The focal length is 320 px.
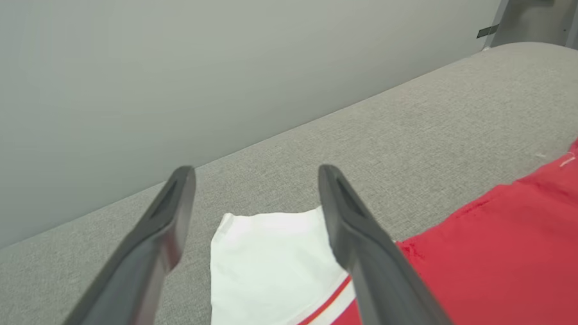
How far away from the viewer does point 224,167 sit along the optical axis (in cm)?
35.9

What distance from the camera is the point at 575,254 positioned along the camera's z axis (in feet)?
0.855

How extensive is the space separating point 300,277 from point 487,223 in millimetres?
162

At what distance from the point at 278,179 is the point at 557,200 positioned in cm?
24.8

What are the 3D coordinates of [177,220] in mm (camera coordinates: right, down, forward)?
(-30, 15, 81)

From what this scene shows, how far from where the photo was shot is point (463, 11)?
2.216 feet

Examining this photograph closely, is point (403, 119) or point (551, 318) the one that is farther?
point (403, 119)

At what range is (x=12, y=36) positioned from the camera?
0.335 metres

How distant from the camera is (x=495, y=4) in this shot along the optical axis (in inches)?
27.95

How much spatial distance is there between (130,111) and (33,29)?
167 mm

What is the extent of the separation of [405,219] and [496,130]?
18.0 centimetres

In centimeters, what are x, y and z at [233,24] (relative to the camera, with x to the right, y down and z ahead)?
(-8.4, -20.9, 46.1)

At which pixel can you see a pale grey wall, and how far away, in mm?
(154, 31), 414 mm

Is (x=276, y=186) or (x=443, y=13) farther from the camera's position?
(x=443, y=13)

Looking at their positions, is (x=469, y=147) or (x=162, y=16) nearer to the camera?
(x=469, y=147)

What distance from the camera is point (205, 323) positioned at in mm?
224

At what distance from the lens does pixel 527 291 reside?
0.240m

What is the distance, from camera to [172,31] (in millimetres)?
426
